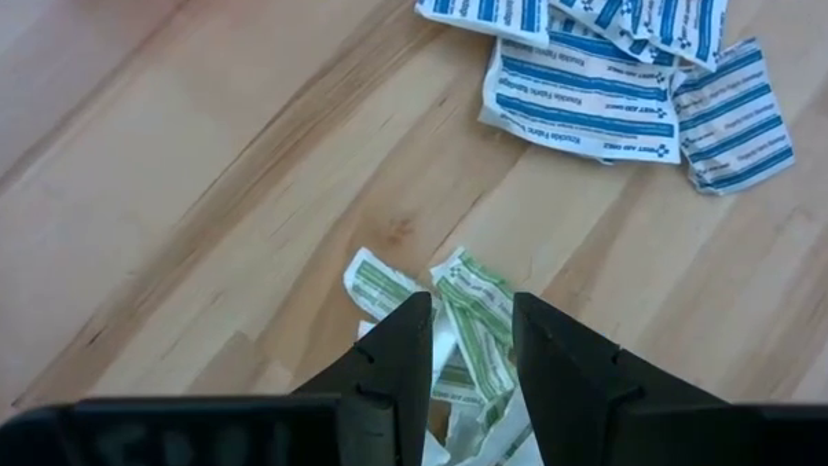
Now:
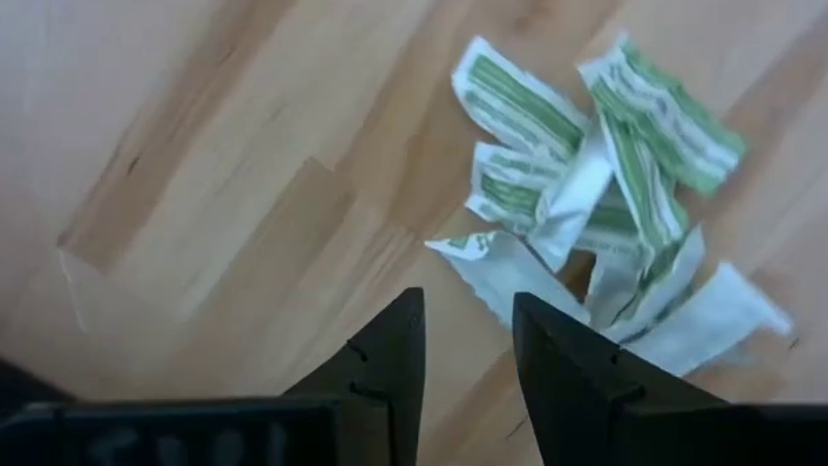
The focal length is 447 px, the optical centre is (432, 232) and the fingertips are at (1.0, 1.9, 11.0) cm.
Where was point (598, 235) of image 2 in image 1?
[450, 388]
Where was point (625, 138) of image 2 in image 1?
[463, 317]
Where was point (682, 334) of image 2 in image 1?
out of view
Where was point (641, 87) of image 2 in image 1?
[475, 281]
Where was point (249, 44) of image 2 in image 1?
[201, 251]
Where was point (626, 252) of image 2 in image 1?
[473, 401]
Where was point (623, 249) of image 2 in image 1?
[471, 399]
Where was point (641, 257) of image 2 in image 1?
[483, 406]
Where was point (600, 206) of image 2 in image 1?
[449, 365]
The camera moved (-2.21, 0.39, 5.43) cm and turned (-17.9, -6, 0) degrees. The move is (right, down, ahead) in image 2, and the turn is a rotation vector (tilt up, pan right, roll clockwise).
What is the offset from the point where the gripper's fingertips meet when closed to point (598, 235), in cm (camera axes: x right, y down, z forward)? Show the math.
Same point in image 1: (450, 388)
Lens distortion: small
Without the rotation = (450, 388) rotated by (17.9, 6, 0) degrees = (495, 243)
Shift in x = 495 - 598 = -103 px
Pixels from centre = 495 - 432 = 63 px
Depth = (focal length * move right - pixels from centre * move ahead) / shift = (447 * (-2.21) - 63 * 5.43) / (-103) = (-987.87 - 342.09) / (-103) = -1329.96 / (-103) = 12.9 cm
Right of the camera = (x - centre x) * depth / focal length = (598 - 432) * 12.9 / 447 = 4.8 cm
Down from the camera = (y - centre y) * depth / focal length = (235 - 232) * 12.9 / 447 = 0.1 cm
Offset = (right, down, depth) - fingertips = (4.8, 0.1, 12.9) - (1.0, 1.9, 11.0) = (3.8, -1.8, 1.9) cm
Would the fingertips close on that exact spot? no
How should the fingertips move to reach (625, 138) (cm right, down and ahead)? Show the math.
Same point in image 1: (463, 317)
Lens distortion: small
Without the rotation = (463, 317) rotated by (17.9, 6, 0) degrees = (510, 176)
Shift in x = 510 - 625 = -115 px
Pixels from centre = 510 - 432 = 78 px
Depth = (focal length * move right - pixels from centre * move ahead) / shift = (447 * (-2.21) - 78 * 5.43) / (-115) = (-987.87 - 423.54) / (-115) = -1411.41 / (-115) = 12.3 cm
Right of the camera = (x - centre x) * depth / focal length = (625 - 432) * 12.3 / 447 = 5.3 cm
Down from the camera = (y - centre y) * depth / focal length = (138 - 232) * 12.3 / 447 = -2.6 cm
Offset = (right, down, depth) - fingertips = (5.3, -2.6, 12.3) - (1.0, 1.9, 11.0) = (4.3, -4.5, 1.3) cm
Would the fingertips close on that exact spot? no
